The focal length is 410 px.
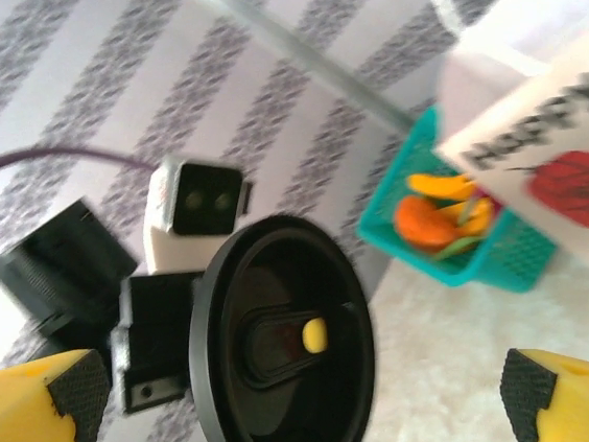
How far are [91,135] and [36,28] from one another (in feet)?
0.631

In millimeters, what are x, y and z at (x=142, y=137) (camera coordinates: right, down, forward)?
(-267, -147, 725)

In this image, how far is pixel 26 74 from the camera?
2.222 ft

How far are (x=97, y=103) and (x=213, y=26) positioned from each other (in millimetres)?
250

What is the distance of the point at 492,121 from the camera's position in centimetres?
19.8

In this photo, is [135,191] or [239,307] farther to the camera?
[135,191]

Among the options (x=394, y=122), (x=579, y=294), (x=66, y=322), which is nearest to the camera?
(x=66, y=322)

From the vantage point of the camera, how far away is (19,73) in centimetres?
67.4

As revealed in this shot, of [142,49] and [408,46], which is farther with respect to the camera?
[142,49]

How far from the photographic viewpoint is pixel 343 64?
30.49 inches

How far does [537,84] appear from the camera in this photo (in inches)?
7.03

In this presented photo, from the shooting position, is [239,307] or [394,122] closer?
[239,307]

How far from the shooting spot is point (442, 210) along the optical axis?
1.968ft

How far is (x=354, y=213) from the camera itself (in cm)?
82.4

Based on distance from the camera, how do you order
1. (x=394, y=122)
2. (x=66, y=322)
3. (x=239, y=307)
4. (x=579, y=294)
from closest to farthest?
(x=239, y=307)
(x=66, y=322)
(x=579, y=294)
(x=394, y=122)

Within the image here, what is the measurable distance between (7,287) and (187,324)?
133 millimetres

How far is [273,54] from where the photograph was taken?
0.780 m

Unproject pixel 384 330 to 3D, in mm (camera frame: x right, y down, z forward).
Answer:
(150, 182, 680)

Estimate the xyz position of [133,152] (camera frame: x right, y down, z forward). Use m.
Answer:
(-0.282, -0.121, 0.721)

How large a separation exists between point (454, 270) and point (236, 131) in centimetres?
46.4

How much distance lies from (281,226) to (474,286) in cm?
47.4

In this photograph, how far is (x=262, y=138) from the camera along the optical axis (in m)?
0.778

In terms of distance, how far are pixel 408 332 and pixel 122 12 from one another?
0.719 m
